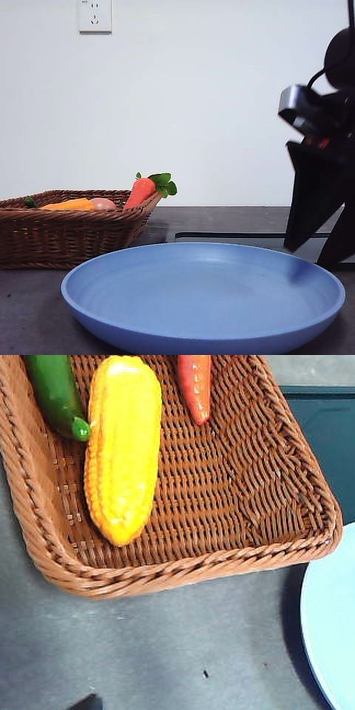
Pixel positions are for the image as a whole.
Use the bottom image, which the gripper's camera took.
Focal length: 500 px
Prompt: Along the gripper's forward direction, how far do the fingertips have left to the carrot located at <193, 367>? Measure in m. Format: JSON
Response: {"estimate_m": 0.312}

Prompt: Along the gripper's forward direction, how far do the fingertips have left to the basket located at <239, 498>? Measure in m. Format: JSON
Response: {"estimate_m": 0.273}

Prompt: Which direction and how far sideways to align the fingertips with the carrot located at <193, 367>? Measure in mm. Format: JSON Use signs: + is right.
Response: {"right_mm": -34}

